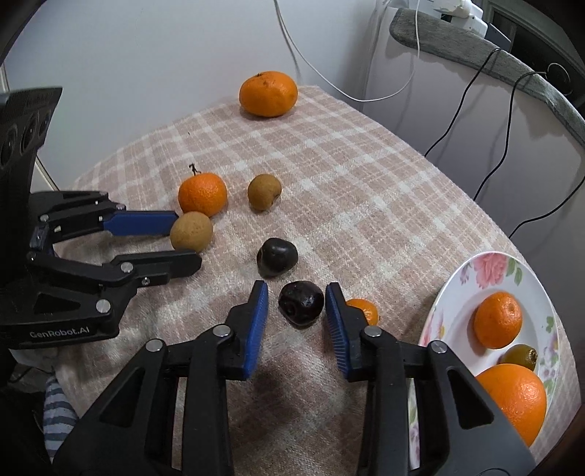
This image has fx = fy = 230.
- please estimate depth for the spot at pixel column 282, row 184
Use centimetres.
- It's roughly 18.6 centimetres from the lens.
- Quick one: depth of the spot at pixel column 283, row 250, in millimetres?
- Its depth is about 129 millimetres.
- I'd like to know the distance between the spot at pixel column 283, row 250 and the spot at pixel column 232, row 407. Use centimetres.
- It comes to 9.5 centimetres.
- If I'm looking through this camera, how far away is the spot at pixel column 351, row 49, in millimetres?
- I'd say 321 millimetres.
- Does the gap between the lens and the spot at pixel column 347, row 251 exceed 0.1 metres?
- Yes
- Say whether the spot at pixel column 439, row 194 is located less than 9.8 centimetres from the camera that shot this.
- No
